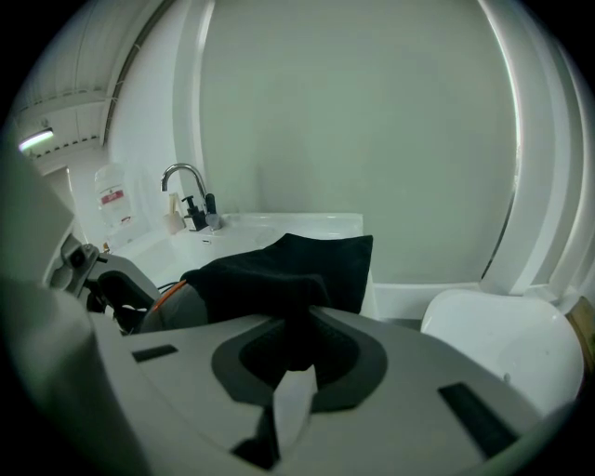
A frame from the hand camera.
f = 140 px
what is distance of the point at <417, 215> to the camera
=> 441 millimeters
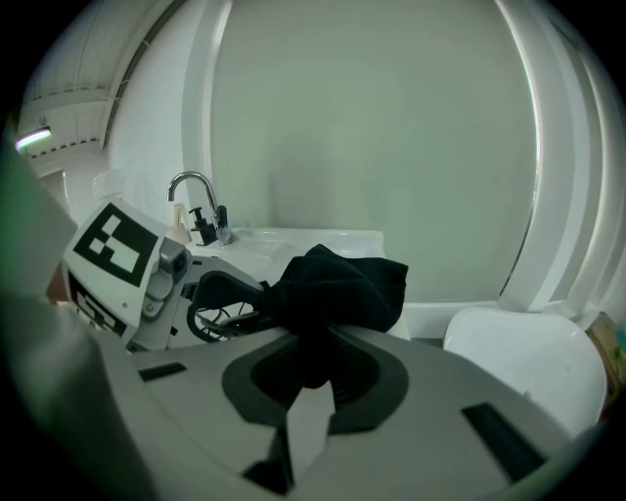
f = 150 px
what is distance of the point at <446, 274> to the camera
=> 514 millimeters
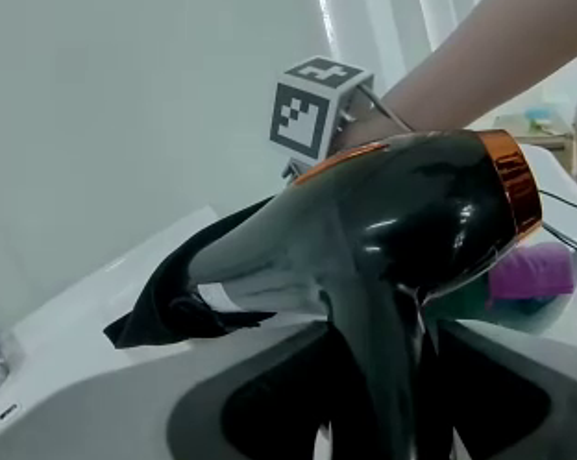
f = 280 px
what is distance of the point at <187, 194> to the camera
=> 758 millimeters
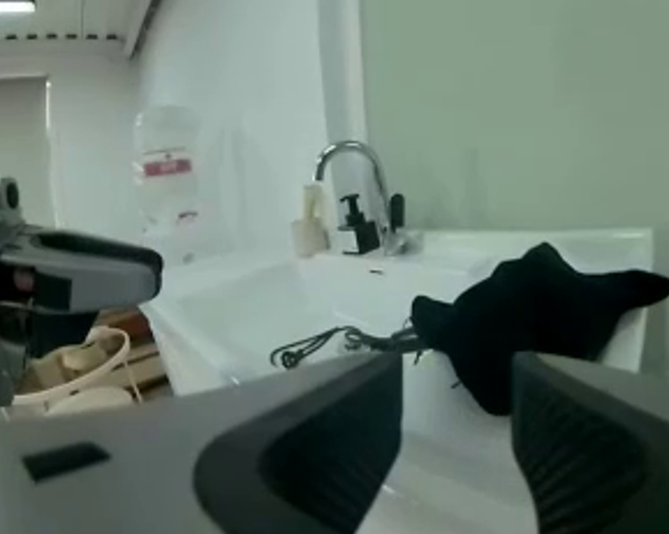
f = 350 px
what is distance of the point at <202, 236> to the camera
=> 1610 millimeters
